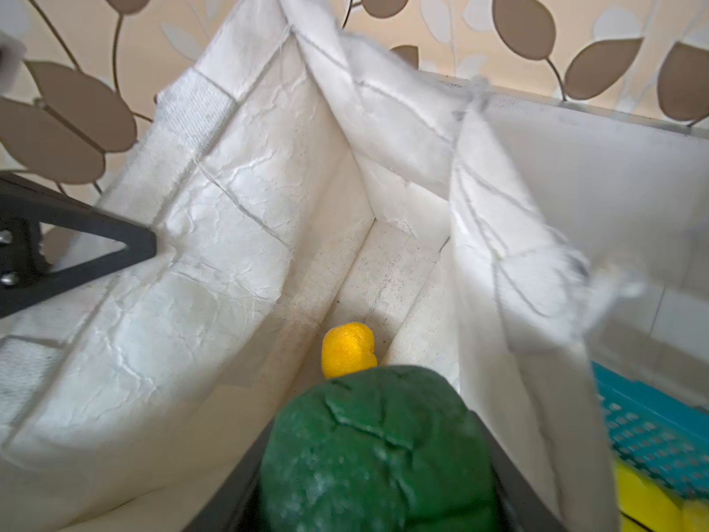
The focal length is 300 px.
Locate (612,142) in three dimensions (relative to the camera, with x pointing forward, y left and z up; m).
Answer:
(0.383, -0.357, 0.161)

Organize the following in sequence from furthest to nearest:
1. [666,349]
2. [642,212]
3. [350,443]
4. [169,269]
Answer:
[642,212] > [666,349] > [169,269] > [350,443]

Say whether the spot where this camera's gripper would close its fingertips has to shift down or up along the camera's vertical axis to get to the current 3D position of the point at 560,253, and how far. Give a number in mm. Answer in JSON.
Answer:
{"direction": "up", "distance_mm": 53}

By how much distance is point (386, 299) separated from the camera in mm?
389

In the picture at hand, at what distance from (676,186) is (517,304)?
407 mm

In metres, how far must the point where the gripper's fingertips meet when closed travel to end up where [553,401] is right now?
0.070

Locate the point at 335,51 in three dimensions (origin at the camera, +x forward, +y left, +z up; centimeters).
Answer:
(17.1, 1.1, 11.7)

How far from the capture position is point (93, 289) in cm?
19.5

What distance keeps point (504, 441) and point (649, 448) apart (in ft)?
0.595

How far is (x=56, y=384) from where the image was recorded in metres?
0.187

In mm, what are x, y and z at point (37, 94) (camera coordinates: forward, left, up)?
(421, 416, 212)

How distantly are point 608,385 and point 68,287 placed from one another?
13.74 inches

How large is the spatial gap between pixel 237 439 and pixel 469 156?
12.90 inches

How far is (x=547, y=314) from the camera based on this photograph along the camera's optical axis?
107 mm

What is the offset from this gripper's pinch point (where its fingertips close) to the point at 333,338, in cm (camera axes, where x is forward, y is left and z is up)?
(23.8, 2.8, -2.6)

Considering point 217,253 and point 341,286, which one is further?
point 341,286

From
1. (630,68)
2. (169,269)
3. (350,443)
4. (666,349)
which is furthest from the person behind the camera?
(630,68)

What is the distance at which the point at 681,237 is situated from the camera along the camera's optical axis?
1.015 ft

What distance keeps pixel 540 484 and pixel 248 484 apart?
112 millimetres

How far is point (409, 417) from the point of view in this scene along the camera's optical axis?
0.070 metres

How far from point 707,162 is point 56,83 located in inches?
33.42

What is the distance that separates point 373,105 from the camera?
175 millimetres

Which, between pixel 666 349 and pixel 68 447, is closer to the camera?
pixel 68 447

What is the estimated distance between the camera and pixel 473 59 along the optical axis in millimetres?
497

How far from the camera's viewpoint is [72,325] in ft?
0.625

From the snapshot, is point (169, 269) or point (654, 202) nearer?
point (169, 269)

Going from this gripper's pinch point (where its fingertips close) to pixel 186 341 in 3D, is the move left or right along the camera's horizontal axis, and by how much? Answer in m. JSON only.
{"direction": "left", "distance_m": 0.127}
